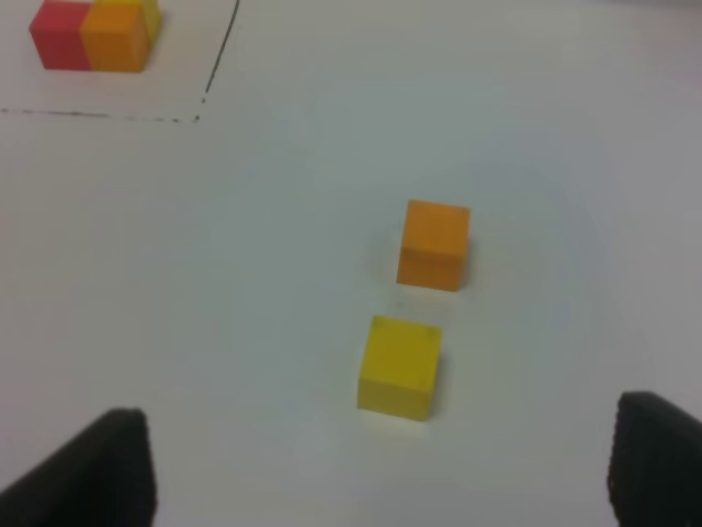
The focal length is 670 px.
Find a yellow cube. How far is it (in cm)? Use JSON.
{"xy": [400, 361], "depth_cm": 36.4}
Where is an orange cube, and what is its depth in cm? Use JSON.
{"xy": [434, 238], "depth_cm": 41.8}
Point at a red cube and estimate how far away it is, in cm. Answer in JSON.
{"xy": [55, 30], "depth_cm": 56.4}
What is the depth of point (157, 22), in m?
0.630
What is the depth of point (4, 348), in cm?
40.9
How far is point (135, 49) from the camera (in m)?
0.580
